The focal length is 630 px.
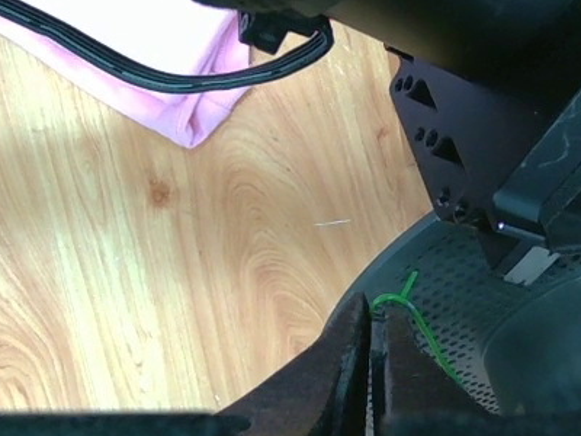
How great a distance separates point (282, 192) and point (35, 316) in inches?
6.16

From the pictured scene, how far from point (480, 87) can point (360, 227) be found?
28.9 cm

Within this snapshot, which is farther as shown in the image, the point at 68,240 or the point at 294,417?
the point at 68,240

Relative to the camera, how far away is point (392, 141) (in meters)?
0.403

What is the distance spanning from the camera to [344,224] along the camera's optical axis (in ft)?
1.308

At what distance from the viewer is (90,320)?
15.15 inches

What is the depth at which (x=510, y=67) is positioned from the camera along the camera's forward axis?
0.334ft

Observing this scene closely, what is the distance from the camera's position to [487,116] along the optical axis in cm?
10.8

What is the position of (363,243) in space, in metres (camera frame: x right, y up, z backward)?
(0.048, -0.016, -0.398)

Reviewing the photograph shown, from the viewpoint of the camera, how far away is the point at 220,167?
395 mm

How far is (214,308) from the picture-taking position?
0.390 meters

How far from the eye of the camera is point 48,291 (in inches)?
15.12

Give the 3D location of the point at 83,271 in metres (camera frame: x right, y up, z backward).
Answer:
(-0.117, -0.031, -0.386)

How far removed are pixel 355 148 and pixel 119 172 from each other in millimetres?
142

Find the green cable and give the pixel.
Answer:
(405,303)

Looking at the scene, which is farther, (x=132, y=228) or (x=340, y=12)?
(x=132, y=228)

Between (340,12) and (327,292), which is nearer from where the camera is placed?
(340,12)

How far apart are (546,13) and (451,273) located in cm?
9.1
